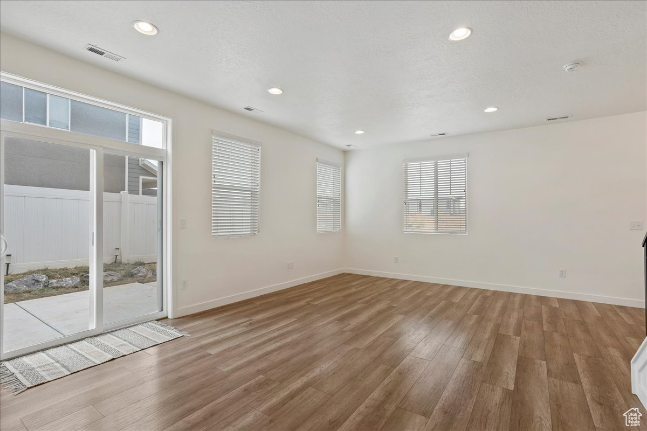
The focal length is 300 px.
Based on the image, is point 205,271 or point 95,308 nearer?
point 95,308

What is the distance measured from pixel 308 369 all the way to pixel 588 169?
5151 mm

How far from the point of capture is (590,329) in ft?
11.3

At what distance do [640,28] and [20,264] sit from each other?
5665 millimetres

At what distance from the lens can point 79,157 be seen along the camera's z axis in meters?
3.15

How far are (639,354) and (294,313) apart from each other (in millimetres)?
3210

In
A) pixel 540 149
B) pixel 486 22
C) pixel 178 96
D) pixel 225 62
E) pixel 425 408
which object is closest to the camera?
pixel 425 408

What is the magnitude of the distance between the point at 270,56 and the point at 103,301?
10.2 feet

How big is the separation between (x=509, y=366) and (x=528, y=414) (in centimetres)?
67

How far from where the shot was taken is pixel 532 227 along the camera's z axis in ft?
16.6

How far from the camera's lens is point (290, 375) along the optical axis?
242cm

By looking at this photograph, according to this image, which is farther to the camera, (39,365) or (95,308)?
(95,308)

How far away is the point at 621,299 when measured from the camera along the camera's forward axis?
4.44 meters

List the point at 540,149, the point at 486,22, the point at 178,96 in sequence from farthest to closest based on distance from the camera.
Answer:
1. the point at 540,149
2. the point at 178,96
3. the point at 486,22

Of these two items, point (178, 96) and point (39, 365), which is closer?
point (39, 365)

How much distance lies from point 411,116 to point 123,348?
4566mm

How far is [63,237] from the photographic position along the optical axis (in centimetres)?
306

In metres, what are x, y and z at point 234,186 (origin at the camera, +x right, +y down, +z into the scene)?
(-1.33, -0.43, 4.53)

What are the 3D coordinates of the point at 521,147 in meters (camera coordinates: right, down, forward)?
(3.37, -1.15, 5.16)

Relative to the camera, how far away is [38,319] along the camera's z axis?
9.60ft

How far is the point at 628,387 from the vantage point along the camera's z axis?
225cm

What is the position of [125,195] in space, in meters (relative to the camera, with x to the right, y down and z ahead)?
(-2.28, -0.23, 3.50)

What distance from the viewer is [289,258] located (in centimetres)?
552
